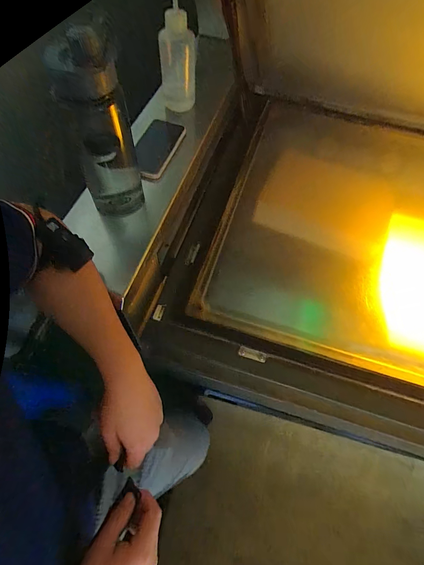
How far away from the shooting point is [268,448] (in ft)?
3.65

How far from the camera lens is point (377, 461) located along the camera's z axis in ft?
3.68

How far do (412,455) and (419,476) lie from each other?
0.07 meters

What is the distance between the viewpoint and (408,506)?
1.05 meters

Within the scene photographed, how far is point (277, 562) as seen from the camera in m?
0.99

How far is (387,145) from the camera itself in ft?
3.11

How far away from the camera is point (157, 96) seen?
2.038 feet

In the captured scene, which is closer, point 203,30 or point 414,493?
point 203,30

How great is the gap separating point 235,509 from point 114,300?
3.235 ft

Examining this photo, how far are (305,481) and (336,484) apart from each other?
11.9 cm

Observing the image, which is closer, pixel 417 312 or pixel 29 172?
pixel 29 172

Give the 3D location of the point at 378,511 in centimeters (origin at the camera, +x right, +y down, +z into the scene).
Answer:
(58.4, 80.7, 106.1)

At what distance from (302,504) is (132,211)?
1.14m

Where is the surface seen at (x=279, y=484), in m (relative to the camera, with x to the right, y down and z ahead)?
(0.238, 0.714, 1.065)

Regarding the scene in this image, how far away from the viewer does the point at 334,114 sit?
2.818 feet

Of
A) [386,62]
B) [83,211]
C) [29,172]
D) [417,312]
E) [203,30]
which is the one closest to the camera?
[29,172]

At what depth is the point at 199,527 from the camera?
1.01 m

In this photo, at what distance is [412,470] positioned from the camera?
3.612 feet

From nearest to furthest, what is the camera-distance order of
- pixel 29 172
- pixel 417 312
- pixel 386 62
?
pixel 29 172
pixel 386 62
pixel 417 312

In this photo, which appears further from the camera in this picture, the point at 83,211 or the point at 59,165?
the point at 83,211

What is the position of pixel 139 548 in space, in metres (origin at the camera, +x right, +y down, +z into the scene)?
(-0.081, 0.298, 0.338)

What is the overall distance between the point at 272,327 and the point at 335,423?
0.85 metres

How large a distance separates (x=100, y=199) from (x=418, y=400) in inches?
25.62
